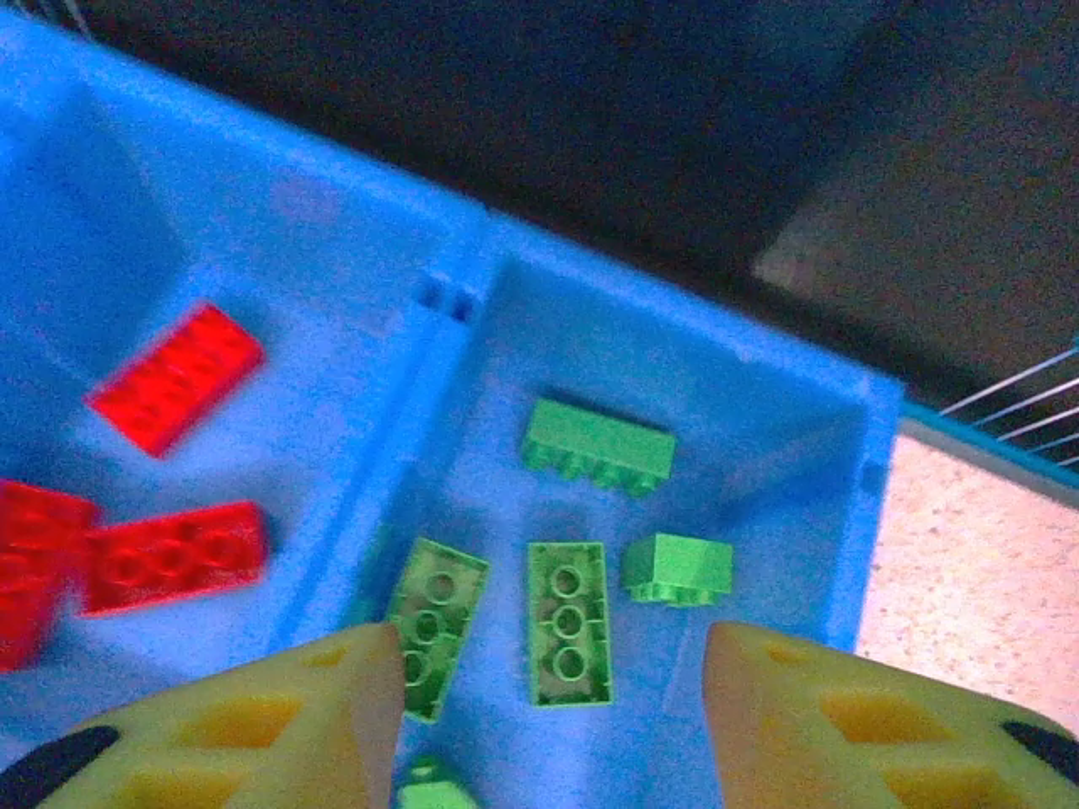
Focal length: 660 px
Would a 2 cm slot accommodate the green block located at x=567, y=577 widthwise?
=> No
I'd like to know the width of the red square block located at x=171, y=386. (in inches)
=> Approximately 1.3 in
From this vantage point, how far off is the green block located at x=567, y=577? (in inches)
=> Approximately 10.9 in
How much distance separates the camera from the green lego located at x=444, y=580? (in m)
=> Approximately 0.269 m
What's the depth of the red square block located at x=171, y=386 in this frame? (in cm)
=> Approximately 27.4 cm
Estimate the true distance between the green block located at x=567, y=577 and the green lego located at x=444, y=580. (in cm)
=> Approximately 5.1 cm
